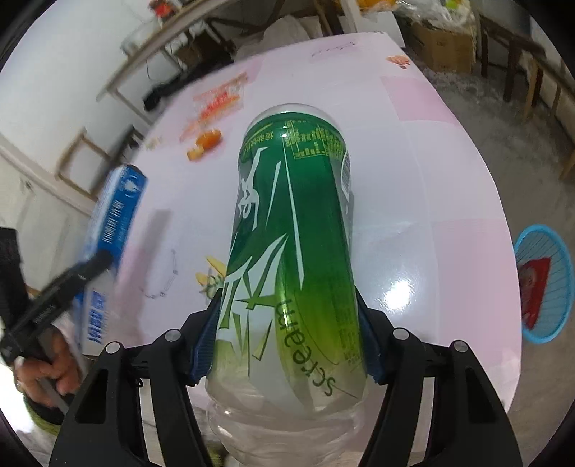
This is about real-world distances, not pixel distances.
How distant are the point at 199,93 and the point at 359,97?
0.404 m

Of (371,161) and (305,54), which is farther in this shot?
(305,54)

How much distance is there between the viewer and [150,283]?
19.4 centimetres

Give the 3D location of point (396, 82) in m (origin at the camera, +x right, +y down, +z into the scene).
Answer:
(0.126, -0.172, 0.178)

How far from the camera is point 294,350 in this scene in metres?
0.067

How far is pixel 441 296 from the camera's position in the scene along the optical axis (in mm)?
97

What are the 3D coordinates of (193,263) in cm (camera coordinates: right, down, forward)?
(-7.9, 2.2, 17.9)

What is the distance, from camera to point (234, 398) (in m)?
0.064

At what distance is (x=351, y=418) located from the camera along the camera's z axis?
0.087 meters

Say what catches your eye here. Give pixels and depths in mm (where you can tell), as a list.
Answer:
- green-labelled plastic bottle (291, 234): 83 mm
- box (115, 215): 177 mm
- blue basket (546, 283)

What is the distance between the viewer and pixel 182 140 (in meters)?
0.308

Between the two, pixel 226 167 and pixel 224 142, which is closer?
pixel 226 167

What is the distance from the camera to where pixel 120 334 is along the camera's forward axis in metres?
0.186

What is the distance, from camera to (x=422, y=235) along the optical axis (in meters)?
0.116

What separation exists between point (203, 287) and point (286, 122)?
133 mm

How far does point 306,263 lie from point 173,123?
0.464 m

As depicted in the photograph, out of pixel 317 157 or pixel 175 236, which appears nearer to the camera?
pixel 317 157

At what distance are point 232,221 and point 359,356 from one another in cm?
14.2
